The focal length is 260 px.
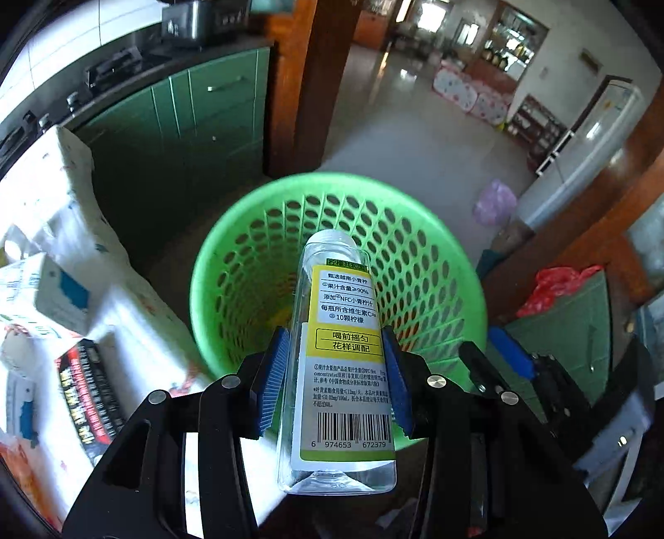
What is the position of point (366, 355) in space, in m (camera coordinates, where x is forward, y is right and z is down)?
(0.105, 0.014, 0.037)

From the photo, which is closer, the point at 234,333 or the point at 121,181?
the point at 234,333

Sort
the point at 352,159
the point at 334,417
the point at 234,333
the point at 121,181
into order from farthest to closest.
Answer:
the point at 352,159 > the point at 121,181 > the point at 234,333 > the point at 334,417

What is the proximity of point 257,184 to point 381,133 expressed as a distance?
1.117m

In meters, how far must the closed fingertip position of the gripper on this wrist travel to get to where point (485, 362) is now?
0.118

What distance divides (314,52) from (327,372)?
0.992 metres

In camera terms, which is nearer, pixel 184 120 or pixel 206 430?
pixel 206 430

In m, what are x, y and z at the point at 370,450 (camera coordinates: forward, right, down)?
(0.076, 0.013, 0.067)

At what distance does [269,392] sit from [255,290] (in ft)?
0.813

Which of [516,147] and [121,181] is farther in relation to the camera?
[516,147]

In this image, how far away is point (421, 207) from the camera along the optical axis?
0.274m

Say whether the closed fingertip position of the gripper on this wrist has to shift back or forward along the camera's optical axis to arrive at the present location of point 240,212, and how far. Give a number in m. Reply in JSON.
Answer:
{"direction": "forward", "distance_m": 0.089}

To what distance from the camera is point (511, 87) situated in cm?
247.1

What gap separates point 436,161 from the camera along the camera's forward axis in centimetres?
174.5

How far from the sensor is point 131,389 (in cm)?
11.8

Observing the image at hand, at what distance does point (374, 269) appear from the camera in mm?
368

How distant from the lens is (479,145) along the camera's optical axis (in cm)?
218.1

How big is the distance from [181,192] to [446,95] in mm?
3517

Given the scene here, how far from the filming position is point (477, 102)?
97.97 inches

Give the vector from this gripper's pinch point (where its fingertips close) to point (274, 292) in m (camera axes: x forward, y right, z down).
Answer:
(0.238, -0.086, 0.002)

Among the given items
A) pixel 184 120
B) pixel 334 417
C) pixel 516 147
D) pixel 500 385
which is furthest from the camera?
pixel 516 147

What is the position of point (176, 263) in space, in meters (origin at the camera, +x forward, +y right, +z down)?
(0.932, -0.660, -0.021)

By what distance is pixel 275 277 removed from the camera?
13.52 inches

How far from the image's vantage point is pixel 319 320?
0.373ft

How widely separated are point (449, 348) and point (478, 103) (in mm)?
3698

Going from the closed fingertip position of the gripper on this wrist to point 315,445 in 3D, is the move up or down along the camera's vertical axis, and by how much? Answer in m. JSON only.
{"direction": "down", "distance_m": 0.028}

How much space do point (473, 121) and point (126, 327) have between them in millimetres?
3685
